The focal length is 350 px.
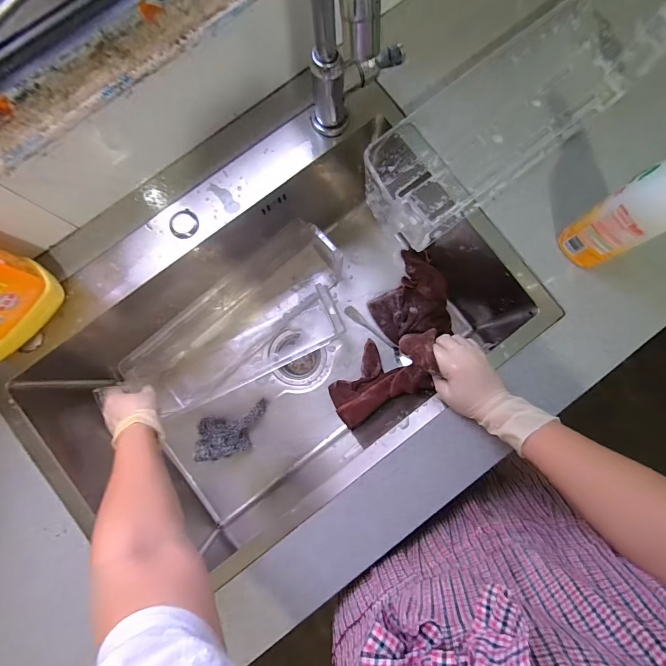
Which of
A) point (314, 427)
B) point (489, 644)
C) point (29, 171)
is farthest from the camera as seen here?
point (314, 427)

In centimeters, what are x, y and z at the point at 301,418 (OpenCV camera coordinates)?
(-5.7, 16.9, 67.7)

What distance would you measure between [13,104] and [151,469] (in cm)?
38.9

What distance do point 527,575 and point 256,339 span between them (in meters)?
0.54

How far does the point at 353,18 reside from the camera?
8.21 inches

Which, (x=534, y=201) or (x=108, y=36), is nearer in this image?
(x=108, y=36)

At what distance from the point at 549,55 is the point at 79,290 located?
70.5 centimetres

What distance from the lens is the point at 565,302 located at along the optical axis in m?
0.47

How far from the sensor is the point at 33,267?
0.46 metres

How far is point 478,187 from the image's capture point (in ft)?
1.60

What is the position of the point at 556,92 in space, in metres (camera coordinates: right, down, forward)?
(0.316, -0.335, 0.499)

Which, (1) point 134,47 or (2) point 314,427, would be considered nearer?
(1) point 134,47

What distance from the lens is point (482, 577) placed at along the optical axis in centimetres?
33.5

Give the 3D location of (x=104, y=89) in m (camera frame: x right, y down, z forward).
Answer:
(-0.230, -0.244, 0.386)

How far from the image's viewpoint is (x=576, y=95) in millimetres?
498

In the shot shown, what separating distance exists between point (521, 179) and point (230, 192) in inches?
15.91

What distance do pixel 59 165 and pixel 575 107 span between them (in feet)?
2.22

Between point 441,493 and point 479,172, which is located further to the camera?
point 479,172

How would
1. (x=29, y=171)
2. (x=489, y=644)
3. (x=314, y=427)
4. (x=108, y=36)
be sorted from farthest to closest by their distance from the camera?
(x=314, y=427), (x=29, y=171), (x=108, y=36), (x=489, y=644)

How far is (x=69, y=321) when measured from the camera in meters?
0.50

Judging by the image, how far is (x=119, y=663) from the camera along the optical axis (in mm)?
215

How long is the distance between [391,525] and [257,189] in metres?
0.49

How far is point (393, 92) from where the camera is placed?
523 millimetres
